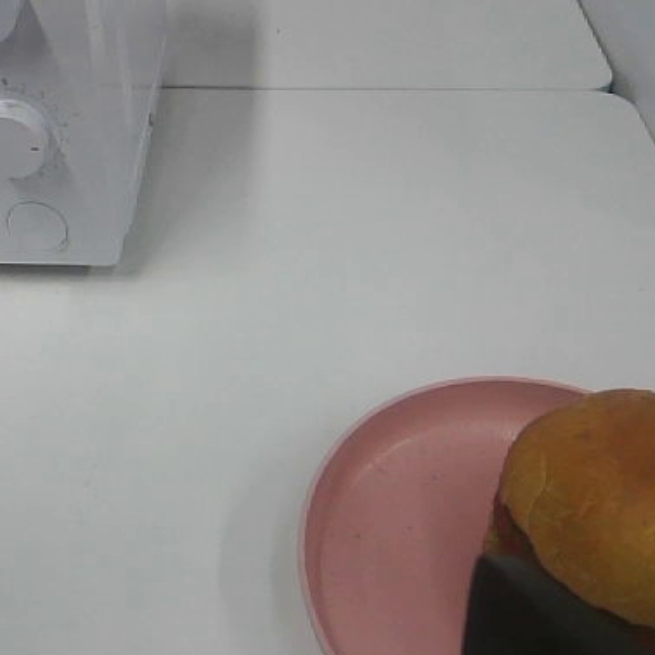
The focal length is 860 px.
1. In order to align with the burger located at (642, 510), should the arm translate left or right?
right
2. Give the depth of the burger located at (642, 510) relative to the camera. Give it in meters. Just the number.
0.279
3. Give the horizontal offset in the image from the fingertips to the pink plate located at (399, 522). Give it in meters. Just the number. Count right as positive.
0.093
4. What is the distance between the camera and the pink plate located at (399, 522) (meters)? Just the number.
0.399
